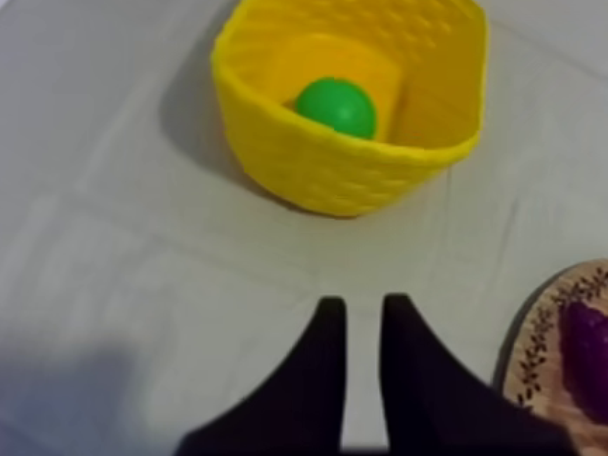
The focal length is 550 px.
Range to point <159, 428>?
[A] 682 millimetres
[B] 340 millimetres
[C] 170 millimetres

B

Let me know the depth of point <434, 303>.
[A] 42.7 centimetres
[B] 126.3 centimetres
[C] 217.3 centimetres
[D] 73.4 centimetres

A

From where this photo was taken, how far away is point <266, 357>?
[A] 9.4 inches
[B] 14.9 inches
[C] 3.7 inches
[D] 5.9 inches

B

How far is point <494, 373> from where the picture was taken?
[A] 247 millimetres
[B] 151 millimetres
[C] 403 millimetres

C

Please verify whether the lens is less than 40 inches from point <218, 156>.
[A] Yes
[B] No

A

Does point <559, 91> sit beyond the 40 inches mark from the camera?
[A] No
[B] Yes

A

